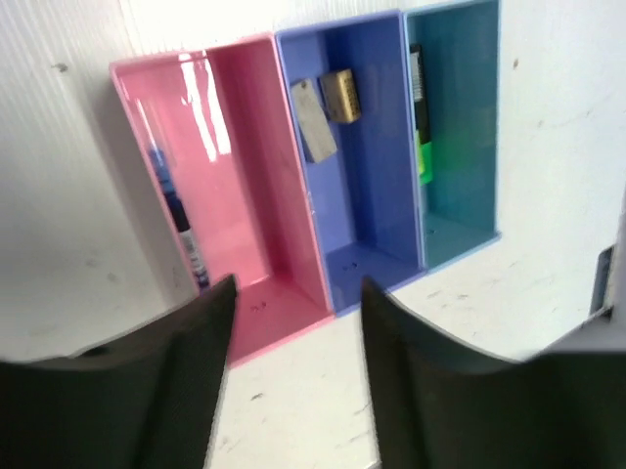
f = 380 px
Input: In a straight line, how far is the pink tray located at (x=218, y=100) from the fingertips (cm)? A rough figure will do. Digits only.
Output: 15
